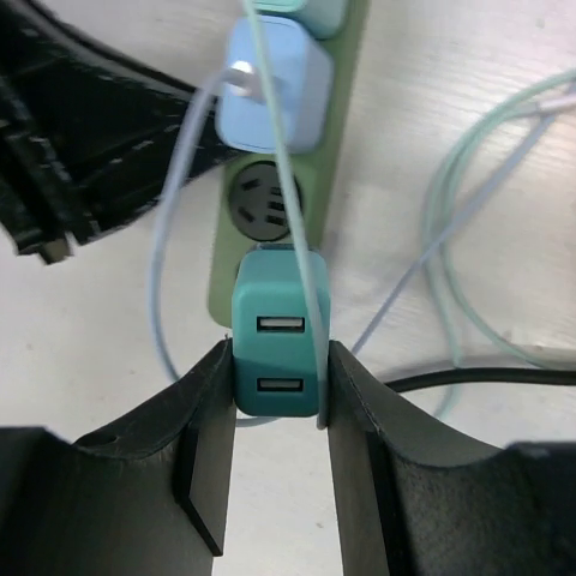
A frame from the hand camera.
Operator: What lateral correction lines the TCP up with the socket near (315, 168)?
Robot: For the socket near (315, 168): 0.5in right.
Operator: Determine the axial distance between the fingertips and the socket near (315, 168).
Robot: 3.6in along the approach axis.
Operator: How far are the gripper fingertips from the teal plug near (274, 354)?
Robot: Approximately 0.7in.
